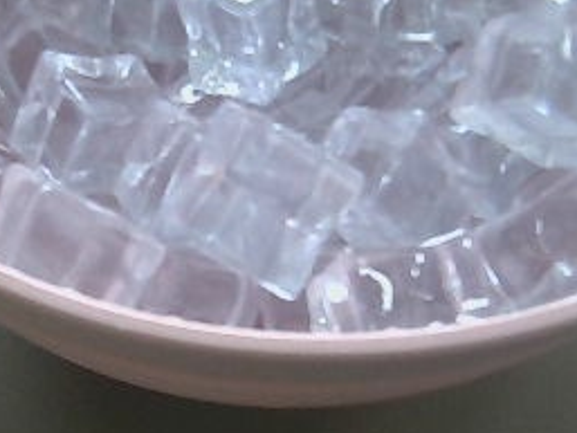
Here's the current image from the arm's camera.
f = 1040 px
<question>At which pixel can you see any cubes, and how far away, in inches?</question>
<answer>286,59, 8.3 inches</answer>
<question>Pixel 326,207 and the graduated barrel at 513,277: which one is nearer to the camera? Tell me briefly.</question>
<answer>I'd need a view that shows the graduated barrel, and this one doesn't.</answer>
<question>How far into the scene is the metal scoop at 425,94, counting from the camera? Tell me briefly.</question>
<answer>I don't see the metal scoop anywhere in the frame.</answer>
